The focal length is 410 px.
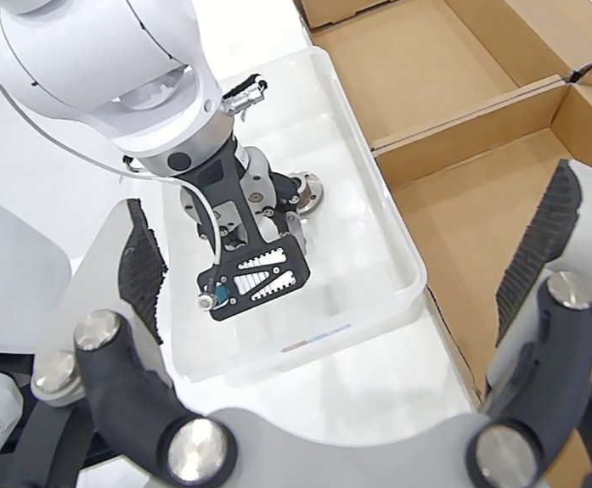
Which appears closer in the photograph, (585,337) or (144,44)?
(585,337)

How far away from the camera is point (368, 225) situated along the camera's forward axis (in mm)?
427

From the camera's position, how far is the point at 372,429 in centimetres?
35.7

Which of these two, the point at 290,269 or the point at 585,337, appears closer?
the point at 585,337

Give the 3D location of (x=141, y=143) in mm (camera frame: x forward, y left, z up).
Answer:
(272, 101, 65)

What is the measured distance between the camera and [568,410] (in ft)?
0.20

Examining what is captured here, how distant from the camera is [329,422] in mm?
372

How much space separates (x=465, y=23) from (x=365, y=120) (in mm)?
210

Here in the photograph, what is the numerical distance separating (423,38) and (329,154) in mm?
222

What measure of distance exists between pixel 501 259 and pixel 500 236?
24 mm

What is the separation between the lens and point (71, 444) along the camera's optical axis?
8.7 cm

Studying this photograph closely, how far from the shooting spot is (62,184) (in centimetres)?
157.8

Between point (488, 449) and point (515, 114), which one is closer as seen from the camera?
point (488, 449)

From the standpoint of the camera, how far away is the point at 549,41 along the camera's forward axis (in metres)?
0.38

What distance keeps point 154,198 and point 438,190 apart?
0.34 metres

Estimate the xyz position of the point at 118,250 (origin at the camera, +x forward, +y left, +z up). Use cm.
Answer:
(10.6, 4.3, -0.1)

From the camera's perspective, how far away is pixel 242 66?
1.948 feet
